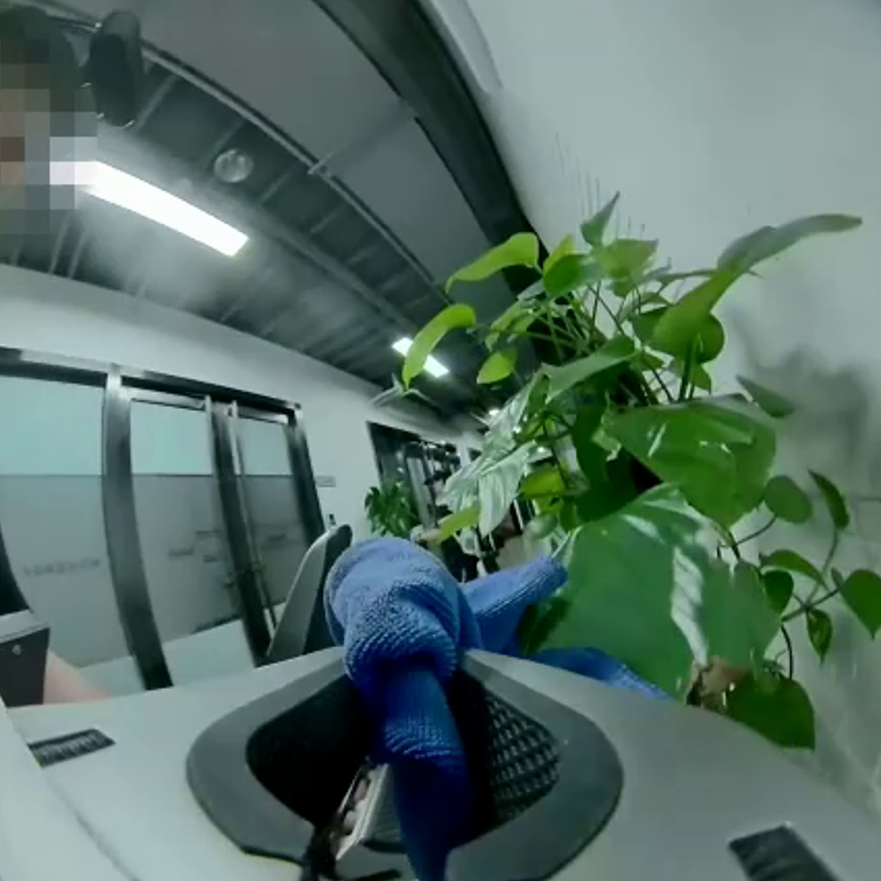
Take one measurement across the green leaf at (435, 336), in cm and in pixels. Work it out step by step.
True span ≈ 14.3 cm
Endpoints: (403, 367), (470, 305)
Apparent span = √((470 − 403)² + (367 − 305)²) = 91 px
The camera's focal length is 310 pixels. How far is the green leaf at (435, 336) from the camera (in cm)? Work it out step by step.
Depth = focal length × true span ÷ apparent span = 310 × 14.3 ÷ 91 = 48.7 cm
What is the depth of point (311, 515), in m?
3.127
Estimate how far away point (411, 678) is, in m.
0.076
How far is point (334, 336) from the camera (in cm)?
345.6
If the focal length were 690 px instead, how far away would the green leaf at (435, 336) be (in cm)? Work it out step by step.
Depth = focal length × true span ÷ apparent span = 690 × 14.3 ÷ 91 = 108.4 cm
